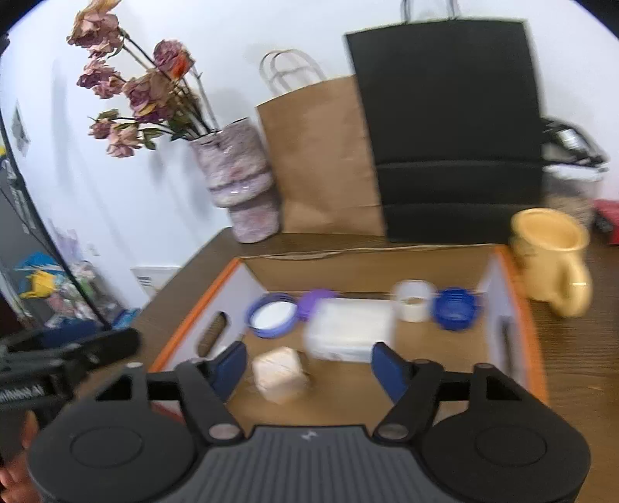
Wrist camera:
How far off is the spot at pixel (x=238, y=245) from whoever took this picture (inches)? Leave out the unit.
23.8
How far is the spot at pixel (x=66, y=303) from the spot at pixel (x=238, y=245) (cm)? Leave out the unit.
172.0
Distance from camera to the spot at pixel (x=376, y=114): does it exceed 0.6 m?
no
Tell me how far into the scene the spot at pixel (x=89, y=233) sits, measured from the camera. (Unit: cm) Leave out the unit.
120.3
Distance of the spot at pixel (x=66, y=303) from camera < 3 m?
yes
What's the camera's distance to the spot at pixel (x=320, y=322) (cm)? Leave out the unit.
29.2
